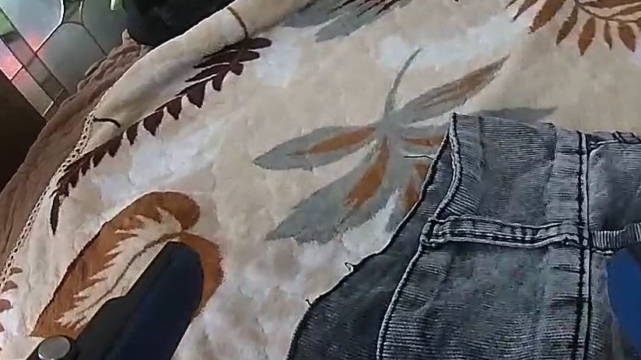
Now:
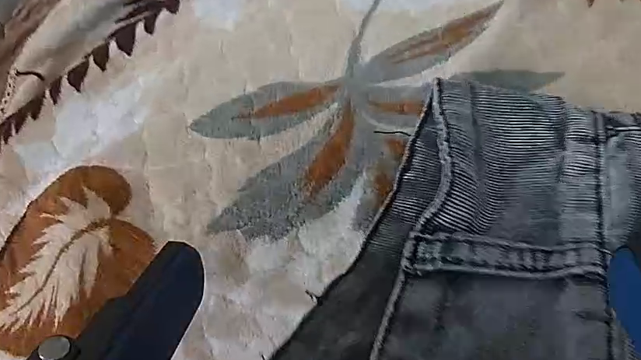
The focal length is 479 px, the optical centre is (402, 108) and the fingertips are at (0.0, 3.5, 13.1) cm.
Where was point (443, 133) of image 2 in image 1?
[455, 148]
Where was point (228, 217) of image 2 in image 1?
[284, 228]
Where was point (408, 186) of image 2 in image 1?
[430, 195]
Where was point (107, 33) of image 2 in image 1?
[179, 89]
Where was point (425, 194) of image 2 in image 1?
[441, 194]
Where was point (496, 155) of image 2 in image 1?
[499, 167]
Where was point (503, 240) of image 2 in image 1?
[499, 220]
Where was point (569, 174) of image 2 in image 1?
[556, 176]
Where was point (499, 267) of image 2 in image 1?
[494, 238]
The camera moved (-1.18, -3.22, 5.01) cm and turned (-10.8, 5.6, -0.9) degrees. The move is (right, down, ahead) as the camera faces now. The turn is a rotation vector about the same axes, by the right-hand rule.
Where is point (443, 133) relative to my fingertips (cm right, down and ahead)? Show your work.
In image 1: (455, 148)
Lens distortion: small
Without the rotation = (455, 148) rotated by (10.8, -5.6, 0.9) degrees = (408, 58)
Shift in y = 58 - 133 = -75 px
Pixels from centre = 58 - 108 = -50 px
Depth = (focal length * move down - pixels from centre * move ahead) / shift = (479 * (-3.22) - (-50) * 5.01) / (-75) = (-1542.38 - (-250.5)) / (-75) = -1291.88 / (-75) = 17.2 cm
Right of the camera = (x - centre x) * depth / focal length = (443 - 402) * 17.2 / 479 = 1.5 cm
Down from the camera = (y - centre y) * depth / focal length = (133 - 108) * 17.2 / 479 = 0.9 cm
From the fingertips = (right, down, depth) - fingertips = (1.5, 0.9, 17.2) - (0.0, 3.5, 13.1) = (1.5, -2.6, 4.1) cm
Would closing now pinch that exact spot? no
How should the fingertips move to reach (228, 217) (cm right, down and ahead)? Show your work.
In image 1: (284, 228)
Lens distortion: noticeable, but triangulation still works here
Without the rotation = (284, 228) rotated by (10.8, -5.6, 0.9) degrees = (236, 135)
Shift in y = 135 - 217 = -82 px
Pixels from centre = 135 - 108 = 27 px
Depth = (focal length * move down - pixels from centre * move ahead) / shift = (479 * (-3.22) - 27 * 5.01) / (-82) = (-1542.38 - 135.27) / (-82) = -1677.65 / (-82) = 20.5 cm
Right of the camera: about -8.0 cm
Down from the camera: about 5.0 cm
From the fingertips = (right, down, depth) - fingertips = (-8.0, 5.0, 20.5) - (0.0, 3.5, 13.1) = (-8.0, 1.5, 7.4) cm
Would closing now pinch that exact spot? no
